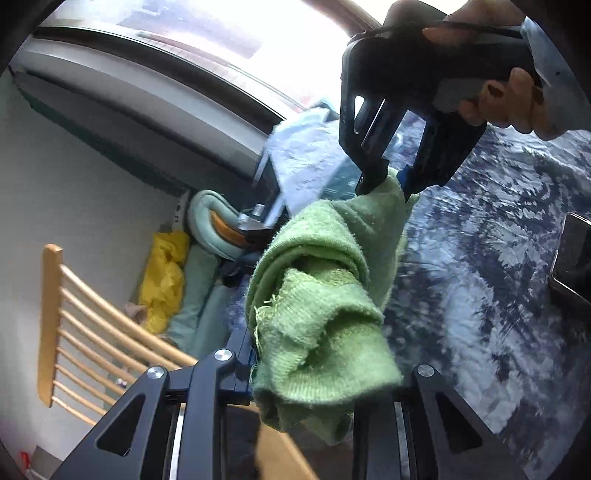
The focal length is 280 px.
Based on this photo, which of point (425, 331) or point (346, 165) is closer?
point (425, 331)

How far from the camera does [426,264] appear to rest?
271 mm

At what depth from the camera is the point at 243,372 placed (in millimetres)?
72

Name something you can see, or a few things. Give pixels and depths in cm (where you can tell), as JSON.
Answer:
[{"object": "blue patterned bedspread", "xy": [480, 259], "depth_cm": 21.2}, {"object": "green terry towel", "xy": [318, 281]}]

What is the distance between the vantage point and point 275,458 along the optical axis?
0.825 ft

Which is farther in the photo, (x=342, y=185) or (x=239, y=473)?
(x=342, y=185)

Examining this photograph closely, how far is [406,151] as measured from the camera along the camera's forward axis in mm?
388

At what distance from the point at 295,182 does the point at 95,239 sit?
1350 mm

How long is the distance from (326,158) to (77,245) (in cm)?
149.1

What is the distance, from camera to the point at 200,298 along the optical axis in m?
0.856

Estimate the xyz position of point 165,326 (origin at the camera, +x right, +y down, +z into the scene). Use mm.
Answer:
(-493, 259, 863)

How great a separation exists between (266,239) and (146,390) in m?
0.530

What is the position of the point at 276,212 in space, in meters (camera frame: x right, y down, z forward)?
(-0.039, -0.100, 0.538)

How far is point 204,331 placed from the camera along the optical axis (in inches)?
32.73

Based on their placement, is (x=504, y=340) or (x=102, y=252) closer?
(x=504, y=340)

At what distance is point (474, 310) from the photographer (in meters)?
0.193

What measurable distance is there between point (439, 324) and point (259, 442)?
282 millimetres

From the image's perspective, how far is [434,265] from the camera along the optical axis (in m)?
0.260
